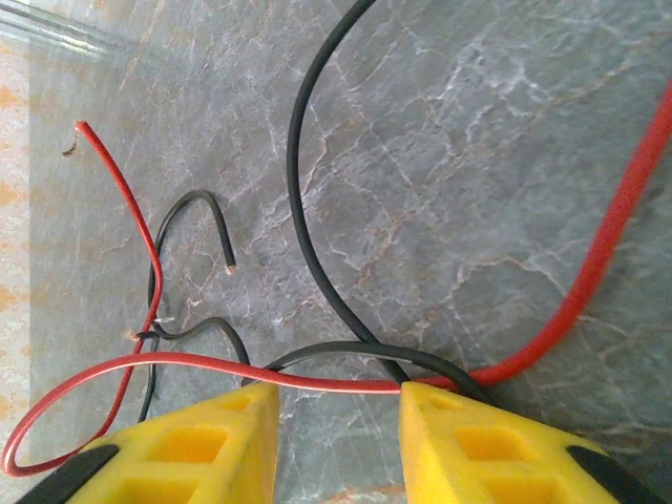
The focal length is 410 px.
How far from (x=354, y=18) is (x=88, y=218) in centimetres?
28.0

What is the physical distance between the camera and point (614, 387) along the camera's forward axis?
7.0 cm

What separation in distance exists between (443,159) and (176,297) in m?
0.150

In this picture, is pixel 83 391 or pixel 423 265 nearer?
pixel 423 265

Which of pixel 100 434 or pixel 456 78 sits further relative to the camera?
pixel 100 434

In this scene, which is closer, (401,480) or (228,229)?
(401,480)

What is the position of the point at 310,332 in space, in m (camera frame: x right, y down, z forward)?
(-0.009, 0.026, 0.126)

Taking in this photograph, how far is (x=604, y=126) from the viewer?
7.2cm

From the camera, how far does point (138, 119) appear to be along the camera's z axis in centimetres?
23.9

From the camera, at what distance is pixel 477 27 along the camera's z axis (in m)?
0.089

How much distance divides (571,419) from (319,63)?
109 millimetres

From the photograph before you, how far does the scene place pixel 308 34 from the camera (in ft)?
0.427

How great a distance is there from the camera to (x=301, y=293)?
0.425 feet

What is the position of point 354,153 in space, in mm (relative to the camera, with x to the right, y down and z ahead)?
(4, -26, 115)

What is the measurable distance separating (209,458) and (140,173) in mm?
203

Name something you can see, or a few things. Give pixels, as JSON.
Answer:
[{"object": "black wire", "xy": [347, 348]}, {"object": "red wire", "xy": [316, 381]}]

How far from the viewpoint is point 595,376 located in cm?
7.2

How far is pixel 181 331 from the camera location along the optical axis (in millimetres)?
192
